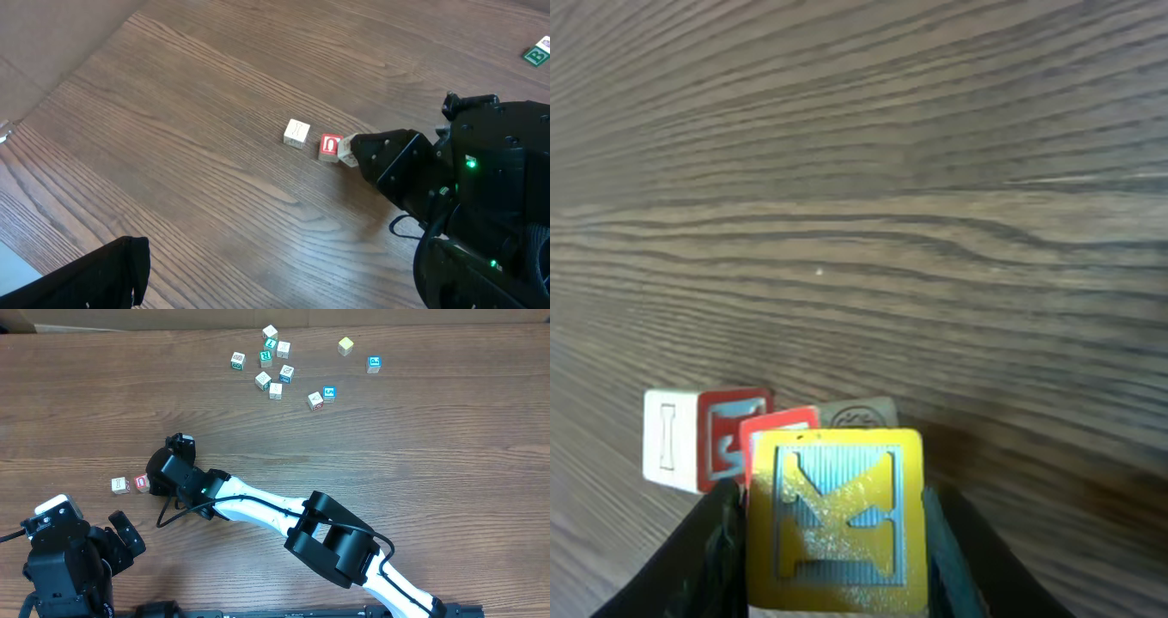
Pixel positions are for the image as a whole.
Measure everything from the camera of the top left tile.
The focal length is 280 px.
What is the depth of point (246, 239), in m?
0.376
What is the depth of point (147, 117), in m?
0.449
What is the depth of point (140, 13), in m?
0.533
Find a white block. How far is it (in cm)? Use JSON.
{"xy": [296, 133], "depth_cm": 39.8}
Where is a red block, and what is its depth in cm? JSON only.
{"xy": [329, 147], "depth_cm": 38.8}
